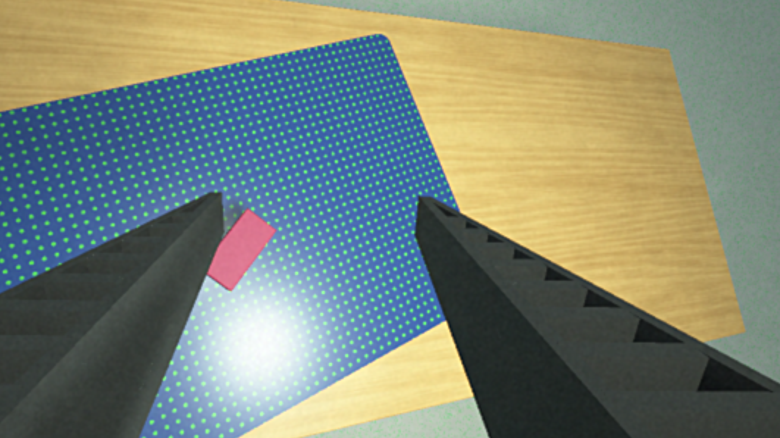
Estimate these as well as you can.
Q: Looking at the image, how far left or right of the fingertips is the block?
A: 8.6 cm to the left
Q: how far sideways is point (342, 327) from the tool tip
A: 2.3 cm to the right
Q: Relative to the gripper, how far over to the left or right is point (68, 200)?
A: 26.5 cm to the left
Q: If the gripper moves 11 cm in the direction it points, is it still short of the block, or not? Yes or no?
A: yes
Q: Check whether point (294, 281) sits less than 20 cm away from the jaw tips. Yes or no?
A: no
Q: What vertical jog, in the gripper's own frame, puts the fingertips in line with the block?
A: 14.1 cm down
